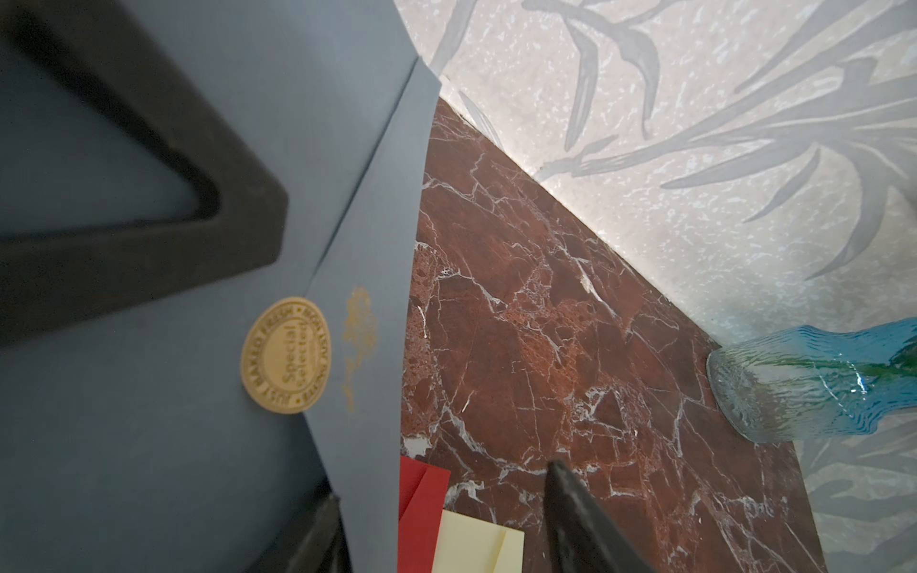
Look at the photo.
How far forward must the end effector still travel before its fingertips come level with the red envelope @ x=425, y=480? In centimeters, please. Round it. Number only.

8

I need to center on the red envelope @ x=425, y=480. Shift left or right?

left

